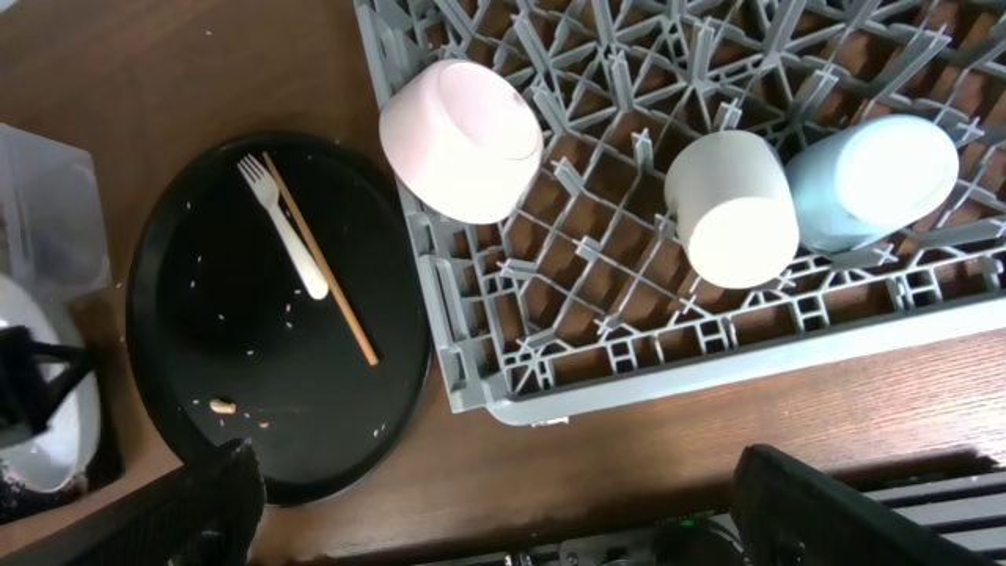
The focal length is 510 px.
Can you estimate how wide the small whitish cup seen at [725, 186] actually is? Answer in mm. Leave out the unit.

63

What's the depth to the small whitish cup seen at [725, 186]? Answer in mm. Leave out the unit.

281

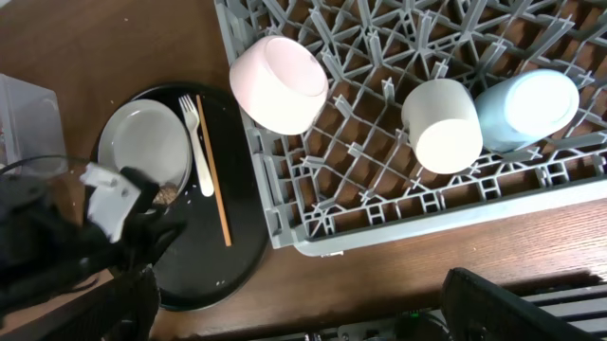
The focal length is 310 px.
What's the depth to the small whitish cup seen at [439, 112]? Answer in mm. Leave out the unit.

280

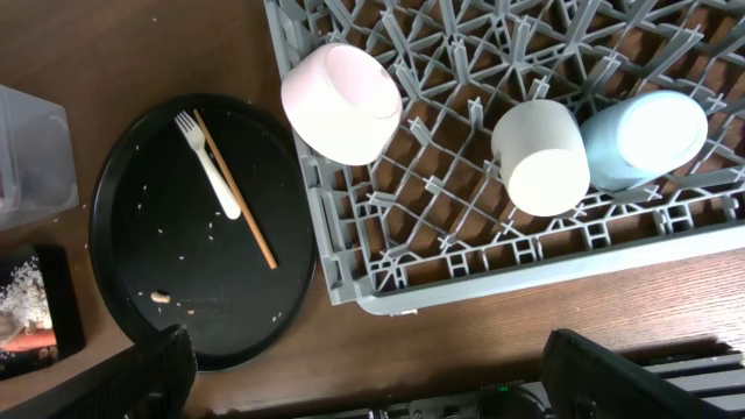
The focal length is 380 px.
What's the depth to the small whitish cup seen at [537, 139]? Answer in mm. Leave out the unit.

283

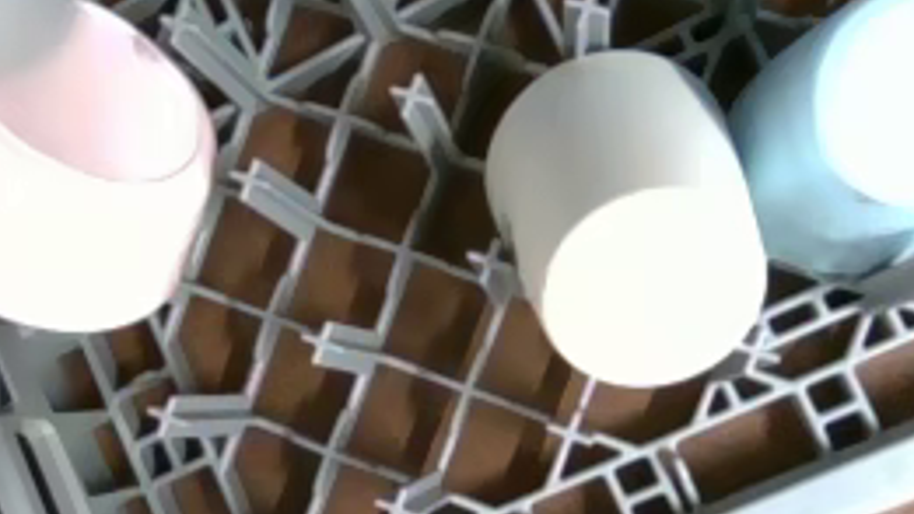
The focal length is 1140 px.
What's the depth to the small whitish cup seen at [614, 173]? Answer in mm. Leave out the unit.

289

